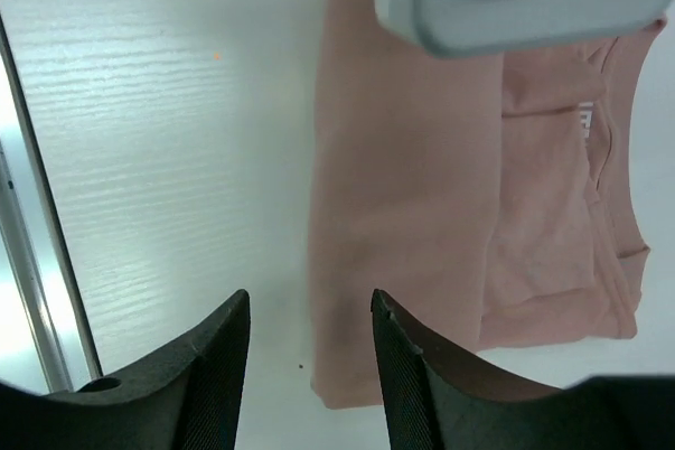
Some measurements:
- Figure out whether the cloth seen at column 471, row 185 lies left or right of the hand. Tell me briefly.
- Hmm, right.
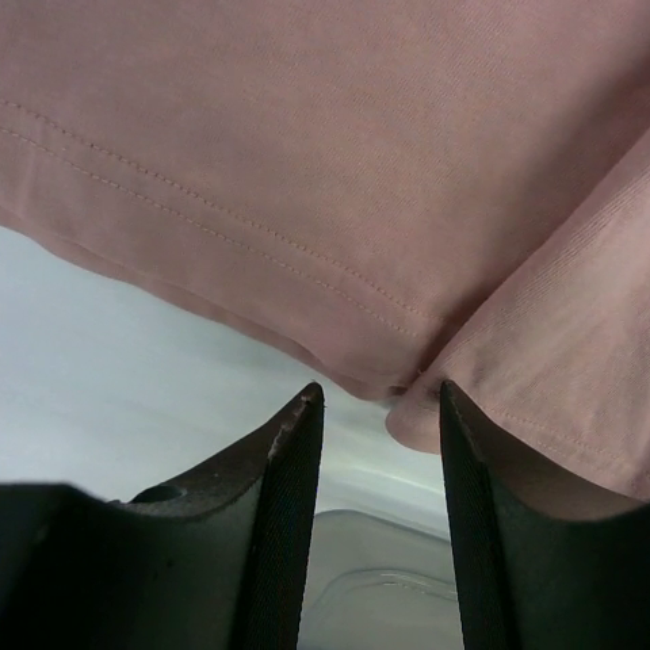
- Figure out whether the cloth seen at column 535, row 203 lies left or right of the hand. Tell me briefly.
- Hmm, right.
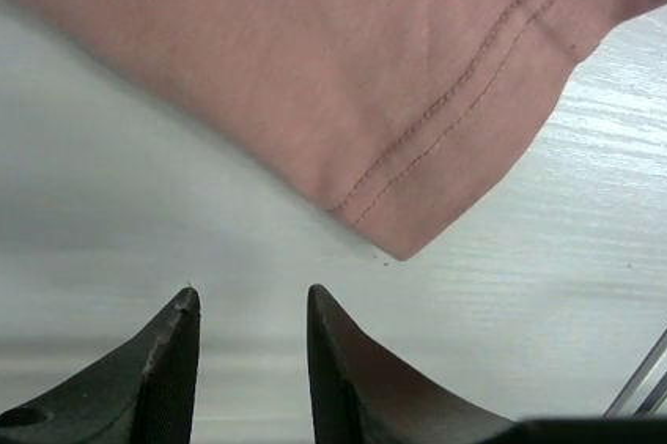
- Figure out whether the cloth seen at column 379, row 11 lies left or right of the hand. Tell me briefly.
- Hmm, right.
